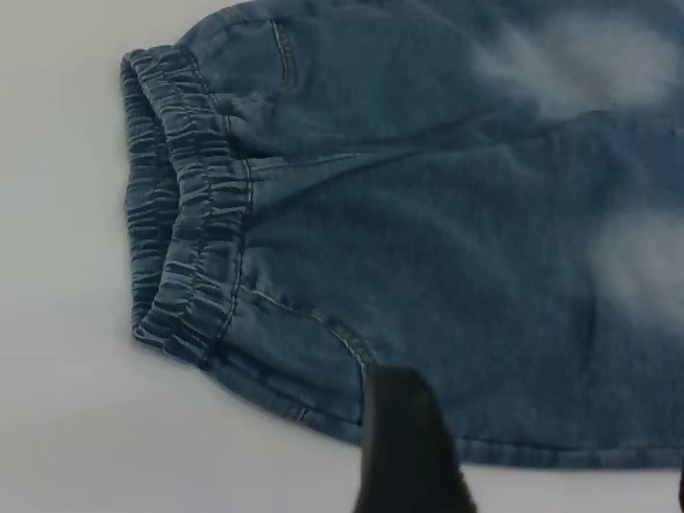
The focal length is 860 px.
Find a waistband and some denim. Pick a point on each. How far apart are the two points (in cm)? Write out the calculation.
Waistband: pixel (189, 187), depth ≈ 51.9 cm
Denim: pixel (421, 173), depth ≈ 55.5 cm
Gap in the image plane ≈ 14.7 cm
Depth gap = 55.5 - 51.9 = 3.6 cm
Total distance = √(gap in the image plane² + depth gap²) = √(14.7² + 3.6²) = 15.1 cm
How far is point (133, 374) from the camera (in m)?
0.47
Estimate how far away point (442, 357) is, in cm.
48.4
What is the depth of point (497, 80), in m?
0.62
